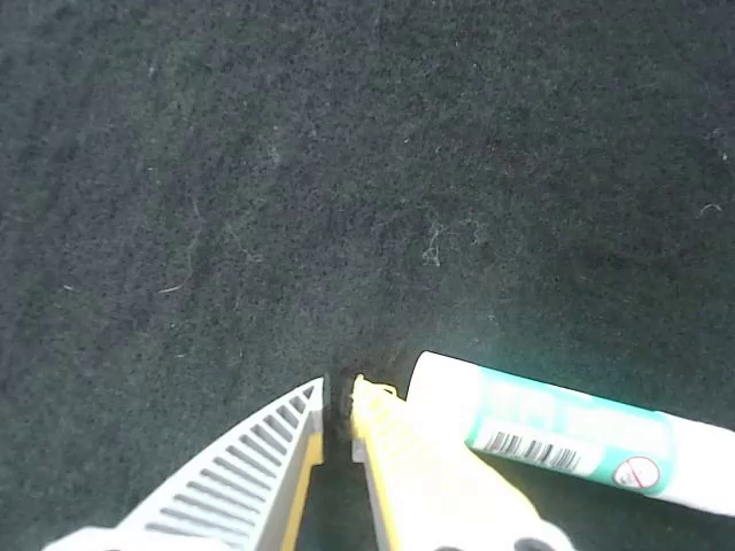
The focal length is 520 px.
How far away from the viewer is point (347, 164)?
0.479 ft

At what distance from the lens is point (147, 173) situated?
142mm

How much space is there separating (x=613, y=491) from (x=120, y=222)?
151 mm

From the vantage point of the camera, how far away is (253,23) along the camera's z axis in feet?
0.489

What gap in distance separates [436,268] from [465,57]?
62mm

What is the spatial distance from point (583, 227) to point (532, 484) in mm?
72

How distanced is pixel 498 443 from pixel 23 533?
12.0cm

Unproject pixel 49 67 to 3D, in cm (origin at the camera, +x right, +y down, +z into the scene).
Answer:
(-8.4, -5.6, 14.4)

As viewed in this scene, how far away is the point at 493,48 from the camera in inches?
6.00

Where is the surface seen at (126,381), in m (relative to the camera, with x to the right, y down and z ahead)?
(-0.059, 0.029, 0.136)

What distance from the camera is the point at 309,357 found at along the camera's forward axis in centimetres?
13.9

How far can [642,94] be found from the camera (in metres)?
0.153

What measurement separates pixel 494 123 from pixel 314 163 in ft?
0.174

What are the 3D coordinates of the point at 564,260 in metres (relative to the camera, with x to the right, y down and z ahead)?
(0.058, -0.003, 0.146)

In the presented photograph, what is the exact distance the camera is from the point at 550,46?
0.153 meters

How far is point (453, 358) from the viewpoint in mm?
140

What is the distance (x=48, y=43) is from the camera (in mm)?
145

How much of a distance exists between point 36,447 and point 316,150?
10.6cm
